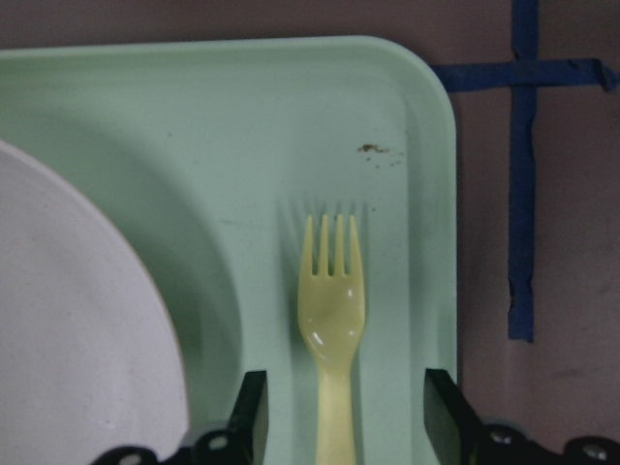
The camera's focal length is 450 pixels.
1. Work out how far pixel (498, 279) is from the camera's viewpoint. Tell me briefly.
Its depth is about 176mm.
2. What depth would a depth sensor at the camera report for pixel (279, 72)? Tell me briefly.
That's 166mm.
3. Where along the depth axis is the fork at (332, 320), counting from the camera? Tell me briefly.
Looks like 170mm.
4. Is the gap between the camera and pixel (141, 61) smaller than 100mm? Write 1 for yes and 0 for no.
0
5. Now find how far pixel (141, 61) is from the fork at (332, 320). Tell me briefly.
Straight line: 118mm.
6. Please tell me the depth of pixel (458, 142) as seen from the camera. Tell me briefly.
Around 171mm.
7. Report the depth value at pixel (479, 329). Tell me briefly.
Close to 178mm.
